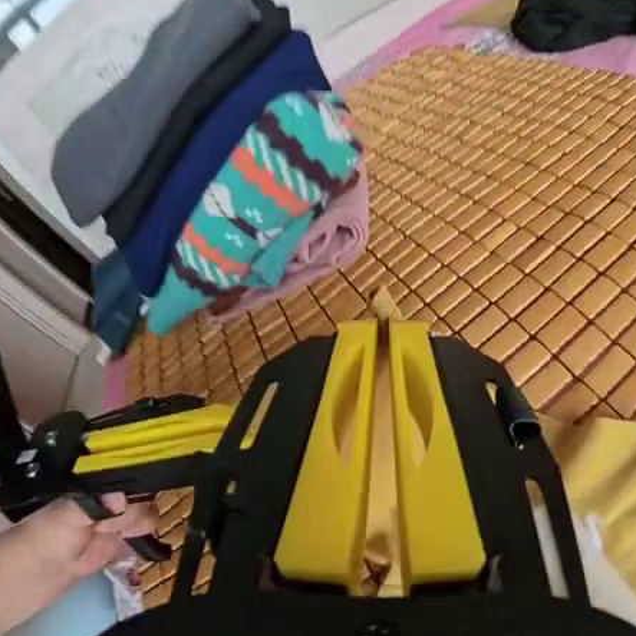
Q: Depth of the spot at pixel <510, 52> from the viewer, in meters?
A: 0.536m
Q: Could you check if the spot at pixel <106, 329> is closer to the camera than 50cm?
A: No
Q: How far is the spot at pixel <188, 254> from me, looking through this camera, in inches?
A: 15.1in
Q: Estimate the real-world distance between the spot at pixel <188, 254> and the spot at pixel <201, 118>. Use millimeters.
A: 128mm
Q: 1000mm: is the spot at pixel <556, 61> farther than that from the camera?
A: No
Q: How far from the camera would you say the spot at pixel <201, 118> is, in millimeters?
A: 322mm
